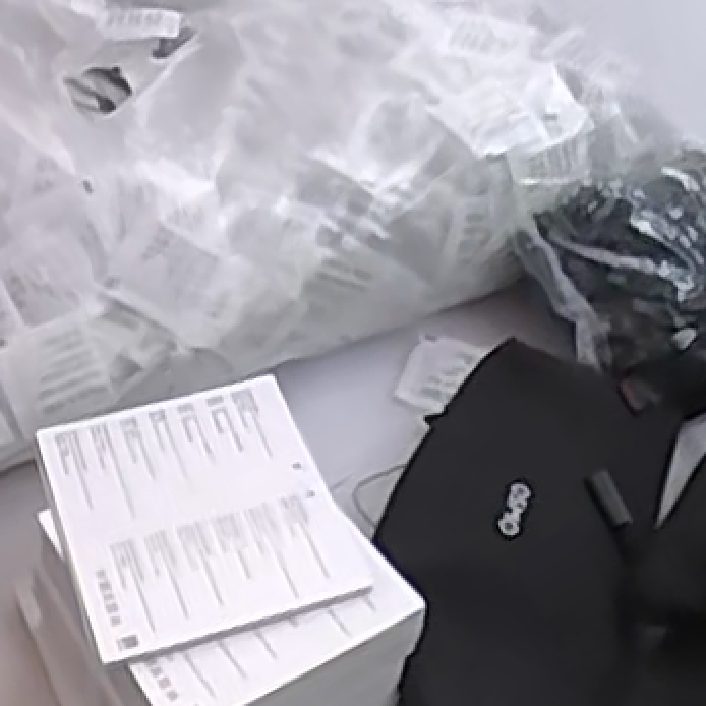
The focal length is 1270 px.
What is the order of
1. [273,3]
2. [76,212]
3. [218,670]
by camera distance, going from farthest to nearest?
[273,3] > [76,212] > [218,670]

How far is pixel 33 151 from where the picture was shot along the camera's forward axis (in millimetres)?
515

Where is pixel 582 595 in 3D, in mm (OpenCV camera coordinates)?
(82, 87, 467)

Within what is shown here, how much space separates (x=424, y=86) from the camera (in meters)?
0.587

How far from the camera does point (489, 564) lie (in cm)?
46.6

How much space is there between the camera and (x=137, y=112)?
547 mm

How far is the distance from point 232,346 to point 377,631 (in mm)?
161

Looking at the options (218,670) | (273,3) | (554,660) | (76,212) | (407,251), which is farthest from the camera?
(273,3)

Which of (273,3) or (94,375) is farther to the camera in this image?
(273,3)

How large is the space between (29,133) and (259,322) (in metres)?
0.126

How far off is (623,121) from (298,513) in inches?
10.65

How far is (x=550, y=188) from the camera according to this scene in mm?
573

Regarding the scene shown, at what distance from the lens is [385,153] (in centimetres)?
56.0

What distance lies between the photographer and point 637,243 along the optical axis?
56.2 cm

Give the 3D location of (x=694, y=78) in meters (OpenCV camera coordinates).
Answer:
(0.245, -0.198, 0.938)

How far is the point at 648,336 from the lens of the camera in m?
0.556

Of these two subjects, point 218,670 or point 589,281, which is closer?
point 218,670

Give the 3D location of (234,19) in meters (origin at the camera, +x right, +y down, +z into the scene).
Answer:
(-0.059, -0.166, 0.628)

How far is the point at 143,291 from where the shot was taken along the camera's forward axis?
499mm

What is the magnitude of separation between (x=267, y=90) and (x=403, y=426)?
16.7cm

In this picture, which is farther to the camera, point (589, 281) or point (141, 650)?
point (589, 281)

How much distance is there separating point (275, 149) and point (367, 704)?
242 mm

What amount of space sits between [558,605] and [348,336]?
15.0cm
